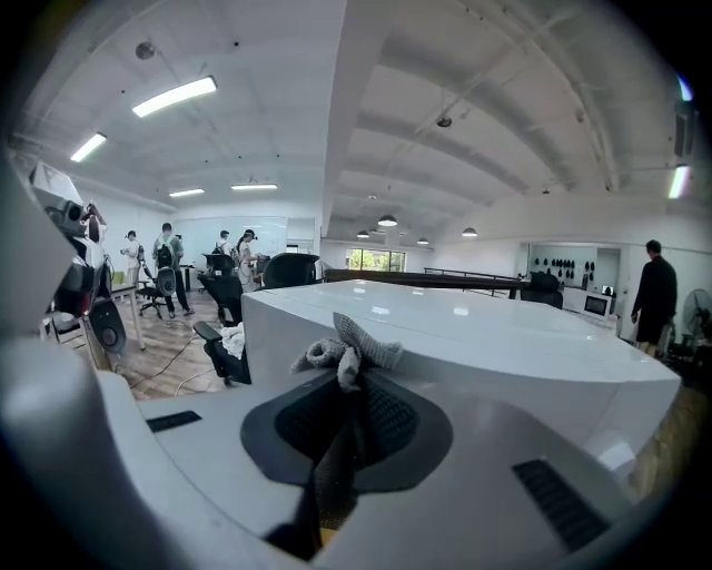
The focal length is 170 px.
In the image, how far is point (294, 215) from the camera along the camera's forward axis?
4.927 metres

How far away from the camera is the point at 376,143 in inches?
118.09

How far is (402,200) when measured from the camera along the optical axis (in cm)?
551.1

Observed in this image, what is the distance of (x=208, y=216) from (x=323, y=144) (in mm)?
4140

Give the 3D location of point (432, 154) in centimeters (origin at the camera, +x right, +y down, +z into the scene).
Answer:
(175.0, -295.5, 307.0)

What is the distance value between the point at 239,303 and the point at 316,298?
67.72 inches

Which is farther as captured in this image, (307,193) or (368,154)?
(307,193)

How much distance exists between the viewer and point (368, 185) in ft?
15.460

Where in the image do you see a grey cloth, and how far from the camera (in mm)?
(353,351), 106 mm

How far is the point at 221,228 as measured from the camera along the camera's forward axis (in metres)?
4.340

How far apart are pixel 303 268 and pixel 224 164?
17.237 ft

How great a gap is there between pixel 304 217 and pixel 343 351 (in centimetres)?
563.1

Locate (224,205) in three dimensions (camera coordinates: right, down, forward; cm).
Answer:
(-411.0, -249.2, 424.2)

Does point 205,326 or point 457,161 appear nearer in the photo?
point 205,326

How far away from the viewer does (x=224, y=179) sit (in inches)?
158.03

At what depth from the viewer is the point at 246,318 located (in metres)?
0.194

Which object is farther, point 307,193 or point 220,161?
point 307,193

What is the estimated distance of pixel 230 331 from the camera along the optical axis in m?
1.012
